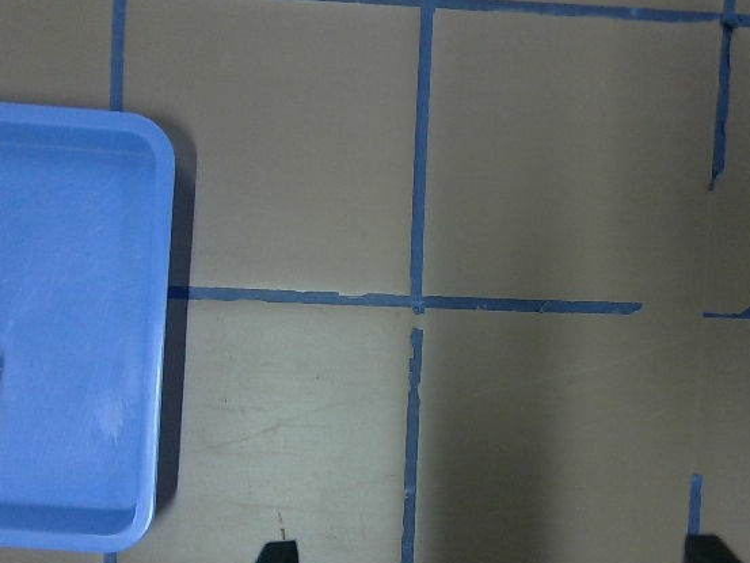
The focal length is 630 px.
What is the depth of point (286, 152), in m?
0.50
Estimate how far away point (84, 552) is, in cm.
50.7
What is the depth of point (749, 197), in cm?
51.7
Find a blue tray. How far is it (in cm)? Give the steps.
Location: (86, 174)
Opposite edges: (86, 110), (86, 550)
Span in the image = 550 - 110 = 440 px
True span ≈ 33.1 cm
Depth = focal length × true span / span in the image = 630 × 33.1 / 440 = 47.4 cm
